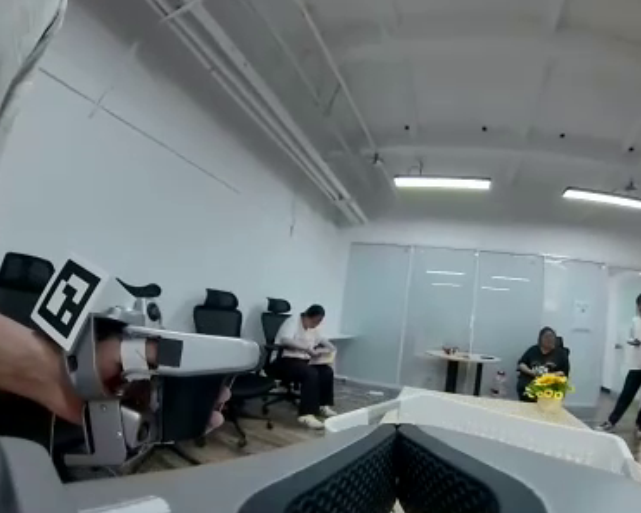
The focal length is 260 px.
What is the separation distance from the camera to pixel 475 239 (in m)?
3.587

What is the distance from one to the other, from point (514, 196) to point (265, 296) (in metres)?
4.009

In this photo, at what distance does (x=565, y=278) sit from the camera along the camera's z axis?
2.729 m

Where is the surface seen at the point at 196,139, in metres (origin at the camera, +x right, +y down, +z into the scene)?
(-1.119, -1.024, 2.265)

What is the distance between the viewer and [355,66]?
8.569 feet

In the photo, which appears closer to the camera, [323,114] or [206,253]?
[206,253]

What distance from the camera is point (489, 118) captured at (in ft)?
8.694

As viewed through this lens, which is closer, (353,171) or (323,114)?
(323,114)

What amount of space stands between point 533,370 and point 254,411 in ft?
10.097

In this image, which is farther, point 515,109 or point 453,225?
point 453,225

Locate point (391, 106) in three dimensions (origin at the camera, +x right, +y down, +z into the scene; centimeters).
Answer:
(78.9, -192.0, 303.1)

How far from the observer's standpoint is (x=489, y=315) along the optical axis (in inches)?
125.87

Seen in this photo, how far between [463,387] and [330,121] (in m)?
3.985

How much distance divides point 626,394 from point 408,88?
4.408m

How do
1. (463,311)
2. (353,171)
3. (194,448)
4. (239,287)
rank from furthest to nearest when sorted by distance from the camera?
(353,171) > (463,311) > (239,287) > (194,448)

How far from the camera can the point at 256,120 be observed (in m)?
2.386

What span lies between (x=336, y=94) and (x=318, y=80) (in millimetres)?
256

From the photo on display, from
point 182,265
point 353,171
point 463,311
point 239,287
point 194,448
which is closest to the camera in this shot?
point 194,448

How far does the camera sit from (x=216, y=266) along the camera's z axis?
2460 mm

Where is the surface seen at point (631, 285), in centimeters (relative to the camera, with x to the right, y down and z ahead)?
(463.9, 28.8, 215.3)

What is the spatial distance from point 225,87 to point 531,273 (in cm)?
430.7

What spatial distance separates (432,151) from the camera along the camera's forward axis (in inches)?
127.94

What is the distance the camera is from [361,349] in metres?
4.048
